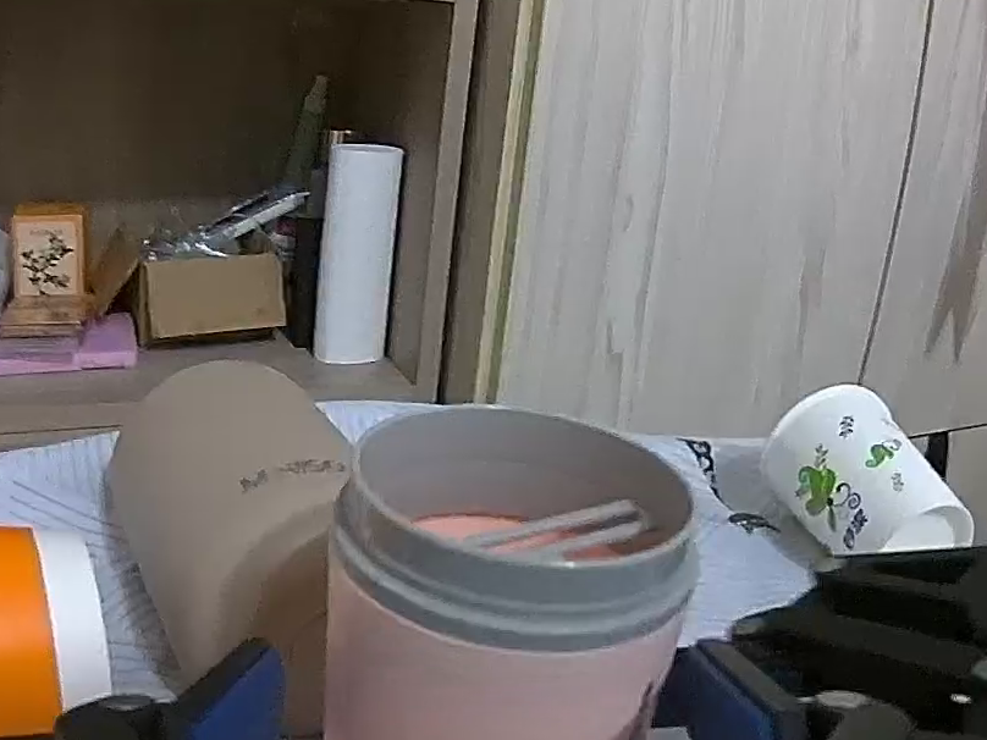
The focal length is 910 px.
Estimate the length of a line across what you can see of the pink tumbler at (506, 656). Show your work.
Physical size ≈ 5.5 cm
Opposite edges: (326, 650), (669, 662)
Size in pixels = √((669 − 326)² + (662 − 650)²) = 343 px
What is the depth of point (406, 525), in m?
0.13
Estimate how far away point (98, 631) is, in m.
0.20
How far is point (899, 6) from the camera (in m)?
0.65
